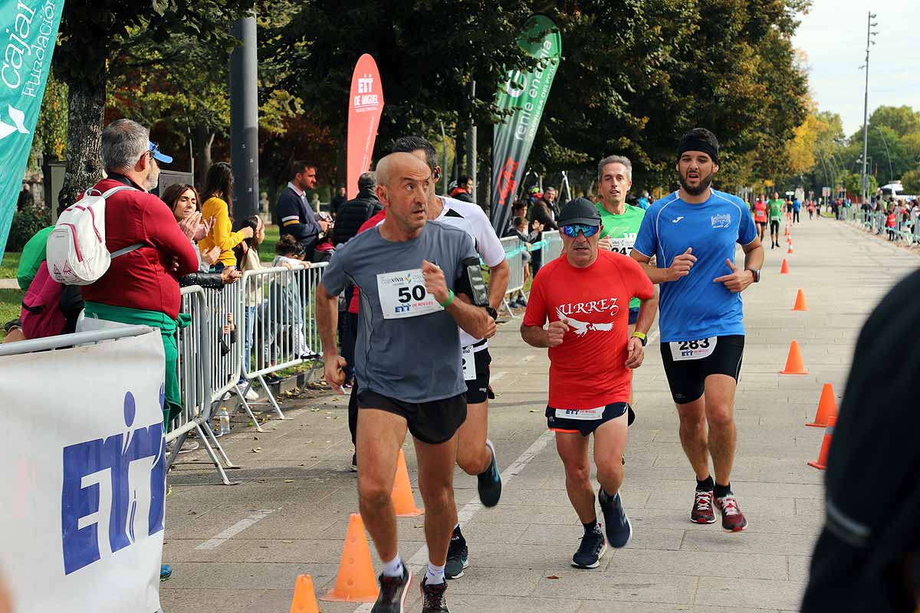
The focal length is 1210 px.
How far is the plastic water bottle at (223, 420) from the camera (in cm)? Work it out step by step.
Edge pixels: (223, 406), (225, 435)
True size ≈ 24.2 cm
Size in pixels = sqrt((225 - 223)^2 + (435 - 406)^2) = 29 px
Distance = focal length * true size / size in pixels = 1210 * 24.2 / 29 = 1009.7 cm
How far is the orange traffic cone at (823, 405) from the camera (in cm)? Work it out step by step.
Edge pixels: (831, 383), (812, 426)
True size ≈ 38.3 cm
Size in pixels = sqrt((831 - 812)^2 + (426 - 383)^2) = 47 px
Distance = focal length * true size / size in pixels = 1210 * 38.3 / 47 = 986.0 cm
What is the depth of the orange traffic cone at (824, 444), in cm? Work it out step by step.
Edge pixels: (836, 417), (811, 466)
True size ≈ 38.1 cm
Size in pixels = sqrt((836 - 811)^2 + (466 - 417)^2) = 55 px
Distance = focal length * true size / size in pixels = 1210 * 38.1 / 55 = 838.2 cm
